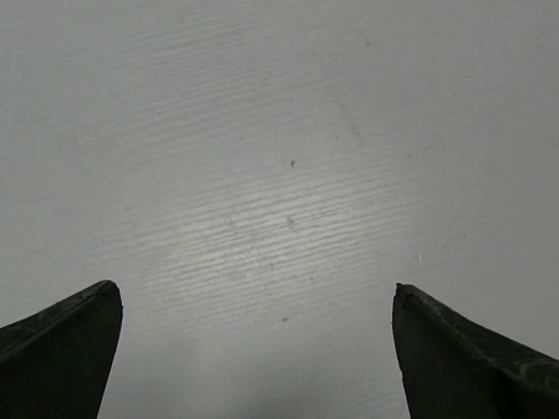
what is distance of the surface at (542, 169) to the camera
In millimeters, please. 289
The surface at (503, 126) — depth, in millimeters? 294
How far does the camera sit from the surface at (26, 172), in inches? 10.2
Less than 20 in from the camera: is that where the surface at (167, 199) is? yes
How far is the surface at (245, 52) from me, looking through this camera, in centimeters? 28.9
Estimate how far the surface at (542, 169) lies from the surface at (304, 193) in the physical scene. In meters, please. 0.143
